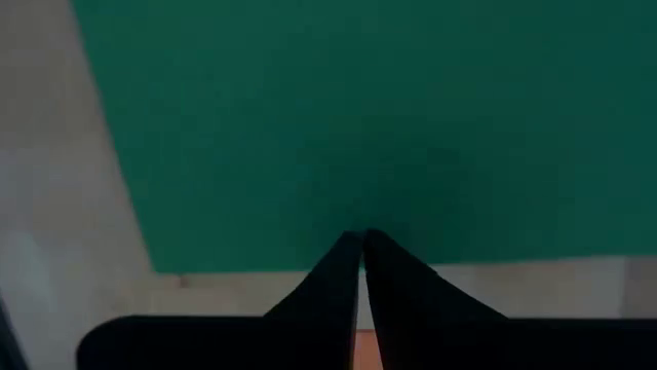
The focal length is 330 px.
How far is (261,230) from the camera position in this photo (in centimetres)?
11.9

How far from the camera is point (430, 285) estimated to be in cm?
6.7

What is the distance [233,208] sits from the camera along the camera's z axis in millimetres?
119

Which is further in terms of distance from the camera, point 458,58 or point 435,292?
point 458,58

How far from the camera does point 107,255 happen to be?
135 millimetres

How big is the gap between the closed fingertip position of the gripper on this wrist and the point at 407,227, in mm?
17

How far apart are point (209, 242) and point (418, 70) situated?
9.3cm

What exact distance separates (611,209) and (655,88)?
3.5 centimetres

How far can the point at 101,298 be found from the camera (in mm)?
141

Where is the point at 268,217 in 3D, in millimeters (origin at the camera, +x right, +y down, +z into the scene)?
(-21, 11, 118)

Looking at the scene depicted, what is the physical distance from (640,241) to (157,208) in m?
0.161

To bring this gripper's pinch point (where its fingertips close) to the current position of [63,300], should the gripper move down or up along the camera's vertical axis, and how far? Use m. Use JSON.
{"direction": "down", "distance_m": 0.032}

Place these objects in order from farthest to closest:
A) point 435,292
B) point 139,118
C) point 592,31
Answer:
point 139,118
point 592,31
point 435,292

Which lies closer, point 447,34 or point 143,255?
point 447,34

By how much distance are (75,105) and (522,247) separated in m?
0.163

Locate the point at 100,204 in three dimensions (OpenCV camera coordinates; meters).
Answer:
(-0.089, 0.007, 0.129)

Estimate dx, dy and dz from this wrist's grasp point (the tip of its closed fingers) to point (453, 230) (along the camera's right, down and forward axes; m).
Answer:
(0.031, -0.004, 0.001)

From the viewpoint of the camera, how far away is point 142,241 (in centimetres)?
13.0

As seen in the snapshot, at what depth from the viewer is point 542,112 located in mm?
96

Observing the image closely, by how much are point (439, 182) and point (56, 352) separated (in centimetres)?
18.5

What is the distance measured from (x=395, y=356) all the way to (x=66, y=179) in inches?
5.37

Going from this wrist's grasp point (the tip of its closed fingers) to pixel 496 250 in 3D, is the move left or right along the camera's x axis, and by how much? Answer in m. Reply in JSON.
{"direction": "right", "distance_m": 0.045}

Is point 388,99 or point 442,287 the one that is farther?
point 388,99

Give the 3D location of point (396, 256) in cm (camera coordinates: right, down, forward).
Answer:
(1.7, 1.7, 8.1)

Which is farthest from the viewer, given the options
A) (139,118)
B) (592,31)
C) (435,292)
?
(139,118)

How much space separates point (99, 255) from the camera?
0.444ft

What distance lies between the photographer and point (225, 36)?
103mm
